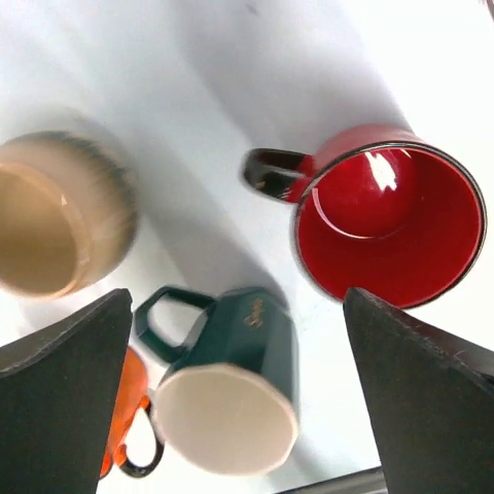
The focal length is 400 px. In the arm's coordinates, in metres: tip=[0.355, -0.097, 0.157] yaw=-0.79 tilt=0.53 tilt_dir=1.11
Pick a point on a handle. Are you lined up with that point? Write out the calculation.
Handle: pixel (271, 172)
Spot straight below the gripper: (280, 193)
Error right in the image ~ 0.003 m
Error up in the image ~ 0.030 m
Image right, in the arm's axes = (cos(yaw), sin(yaw)) = (cos(-0.79), sin(-0.79)) = (0.704, -0.710)
Image up, in the arm's axes = (-sin(yaw), cos(yaw)) = (0.710, 0.704)
Move = error right * image right + error up * image up = 0.003 * (0.704, -0.710) + 0.030 * (0.710, 0.704) = (0.023, 0.019) m
Goal = tip + move = (0.355, -0.097) + (0.023, 0.019) = (0.378, -0.078) m
Distance to move = sqrt(0.023**2 + 0.019**2) = 0.030 m
Lined up (within 0.02 m)? 0.030 >= 0.02, so no
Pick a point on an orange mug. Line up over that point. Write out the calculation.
Orange mug: pixel (134, 385)
Spot straight below the gripper: (280, 193)
Error right in the image ~ -0.117 m
Error up in the image ~ -0.165 m
Image right, in the arm's axes = (cos(yaw), sin(yaw)) = (cos(-0.79), sin(-0.79)) = (0.704, -0.710)
Image up, in the arm's axes = (-sin(yaw), cos(yaw)) = (0.710, 0.704)
Move = error right * image right + error up * image up = -0.117 * (0.704, -0.710) + (-0.165) * (0.710, 0.704) = (-0.200, -0.033) m
Goal = tip + move = (0.355, -0.097) + (-0.200, -0.033) = (0.155, -0.130) m
Distance to move = sqrt((-0.200)**2 + (-0.033)**2) = 0.203 m
Already lined up (within 0.02 m)? 0.203 >= 0.02, so no
